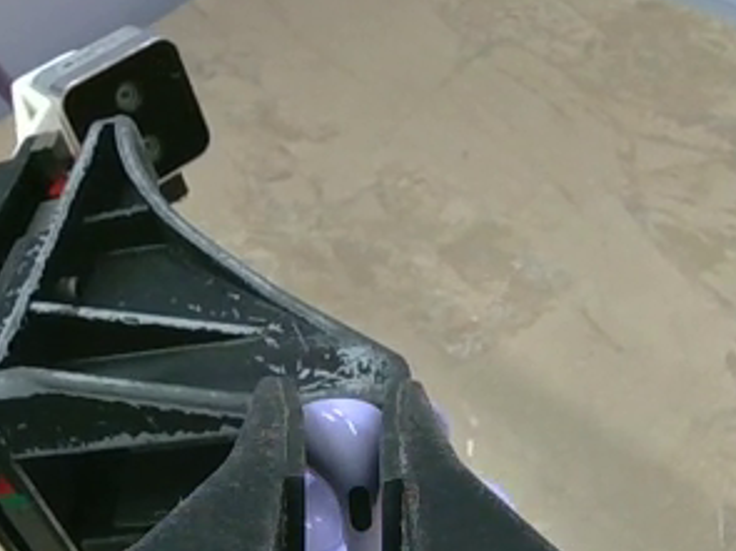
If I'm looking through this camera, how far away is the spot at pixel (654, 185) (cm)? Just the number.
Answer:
54.1
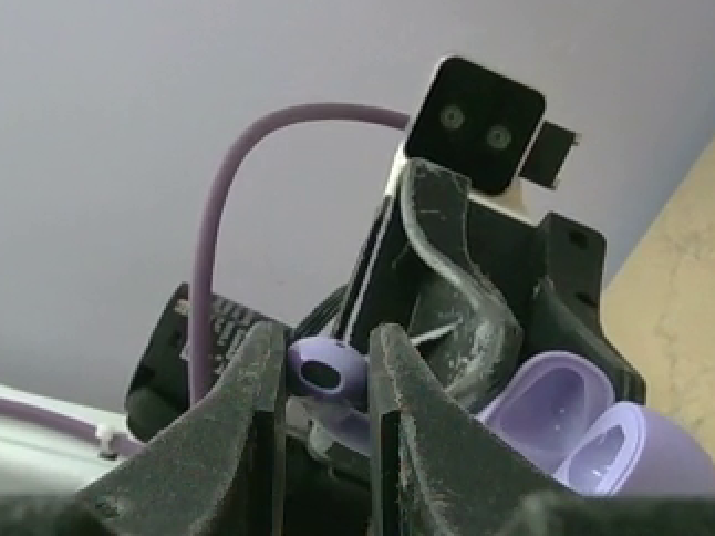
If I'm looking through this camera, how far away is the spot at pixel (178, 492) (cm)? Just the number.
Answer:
7.9
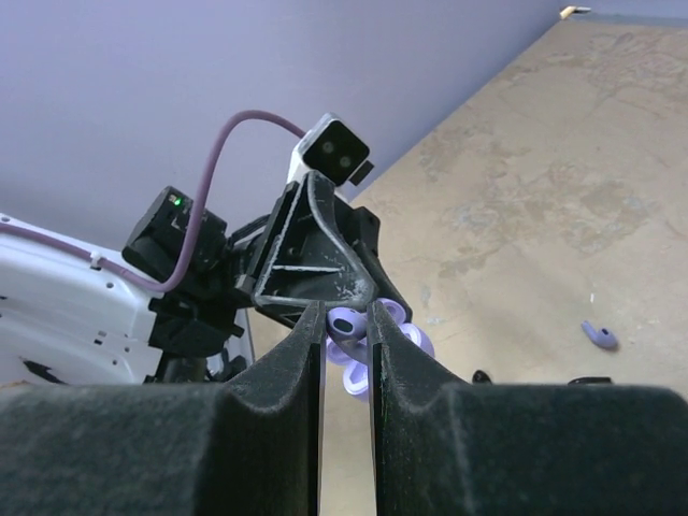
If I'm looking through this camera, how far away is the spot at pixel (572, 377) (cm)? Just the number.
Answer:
34.7
